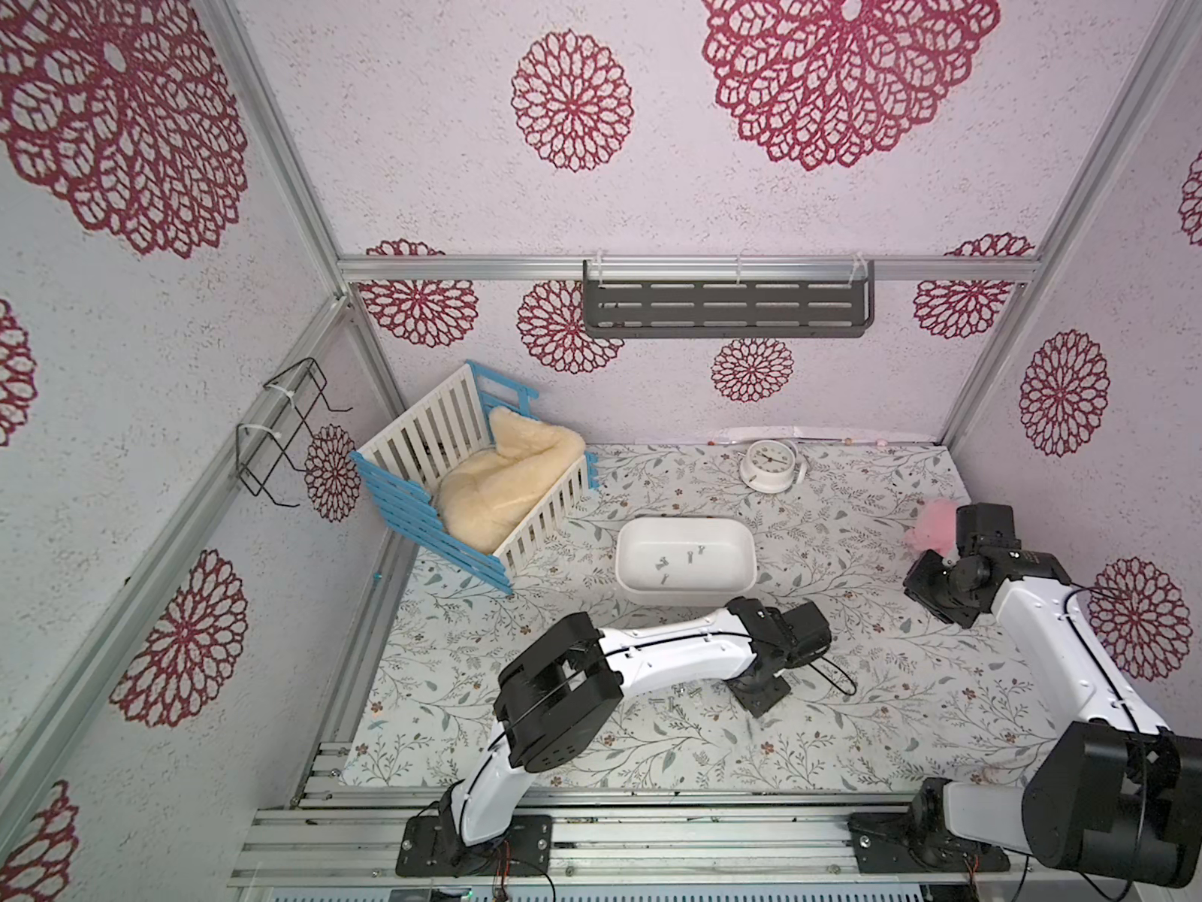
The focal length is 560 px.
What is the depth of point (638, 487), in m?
1.17
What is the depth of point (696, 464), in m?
1.22
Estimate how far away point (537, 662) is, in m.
0.52
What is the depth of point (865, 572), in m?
1.04
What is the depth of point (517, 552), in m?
0.99
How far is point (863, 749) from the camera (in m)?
0.84
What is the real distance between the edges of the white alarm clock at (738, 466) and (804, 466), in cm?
13.7
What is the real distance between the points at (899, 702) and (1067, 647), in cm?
42.9
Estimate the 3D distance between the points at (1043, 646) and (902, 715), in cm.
41.2
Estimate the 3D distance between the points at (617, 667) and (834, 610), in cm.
60.0
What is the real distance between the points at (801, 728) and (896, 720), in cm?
14.9
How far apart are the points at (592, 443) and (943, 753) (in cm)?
87.4
